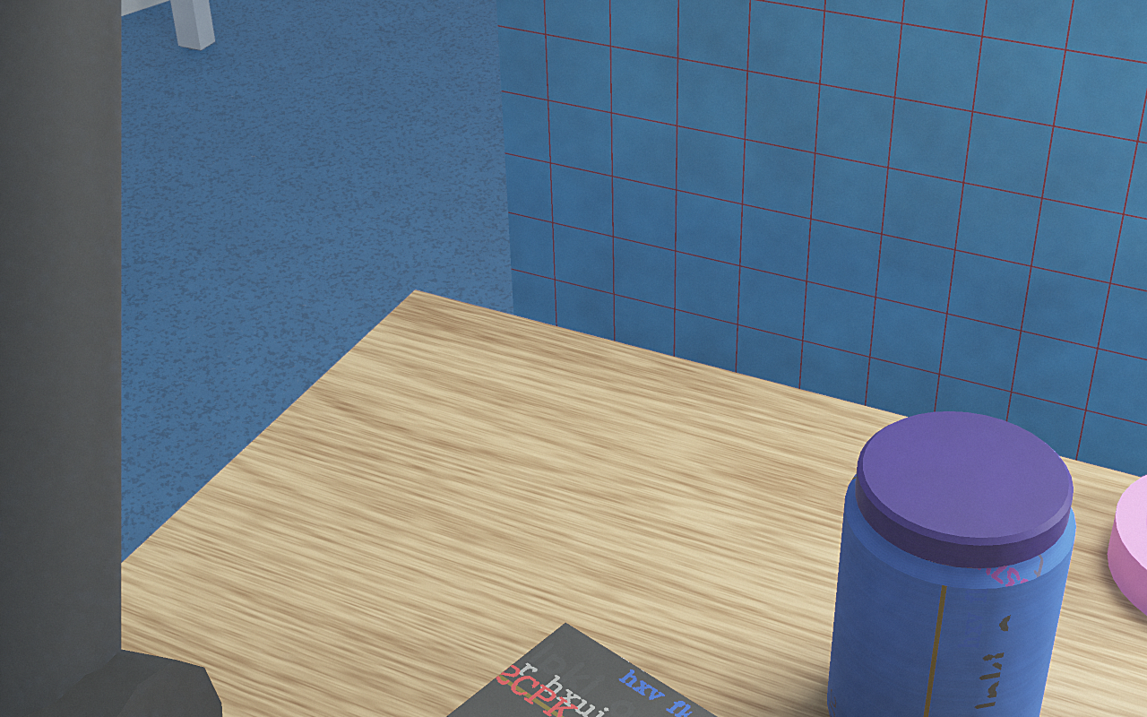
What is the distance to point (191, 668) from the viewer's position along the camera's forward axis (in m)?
0.480

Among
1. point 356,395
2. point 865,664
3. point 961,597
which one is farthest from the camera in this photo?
point 356,395

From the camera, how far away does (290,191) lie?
8.881 feet

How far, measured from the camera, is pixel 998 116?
907 mm

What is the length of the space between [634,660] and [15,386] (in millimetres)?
378

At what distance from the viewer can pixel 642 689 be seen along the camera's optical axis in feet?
2.016

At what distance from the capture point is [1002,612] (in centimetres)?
60.2

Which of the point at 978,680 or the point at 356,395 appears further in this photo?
the point at 356,395

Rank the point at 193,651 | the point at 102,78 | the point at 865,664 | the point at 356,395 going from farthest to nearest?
1. the point at 356,395
2. the point at 193,651
3. the point at 865,664
4. the point at 102,78

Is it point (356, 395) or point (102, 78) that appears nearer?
point (102, 78)

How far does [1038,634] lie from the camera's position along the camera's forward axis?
2.032 ft

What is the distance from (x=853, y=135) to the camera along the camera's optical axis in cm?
95.5

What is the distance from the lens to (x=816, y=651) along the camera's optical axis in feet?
2.391

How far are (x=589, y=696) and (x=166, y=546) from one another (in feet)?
0.925

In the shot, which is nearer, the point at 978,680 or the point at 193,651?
the point at 978,680

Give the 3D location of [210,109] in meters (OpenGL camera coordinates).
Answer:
(-0.670, 0.459, -2.974)

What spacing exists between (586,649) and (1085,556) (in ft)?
0.923

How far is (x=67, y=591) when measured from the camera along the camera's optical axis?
44.0cm

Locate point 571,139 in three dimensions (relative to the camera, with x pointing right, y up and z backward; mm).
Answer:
(-1, 143, -1051)

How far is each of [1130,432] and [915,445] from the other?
39.8 cm

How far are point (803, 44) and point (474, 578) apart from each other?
0.378 m

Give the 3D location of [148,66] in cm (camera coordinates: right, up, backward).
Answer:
(-82.8, 56.8, -313.9)

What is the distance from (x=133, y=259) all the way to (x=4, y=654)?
218.4cm
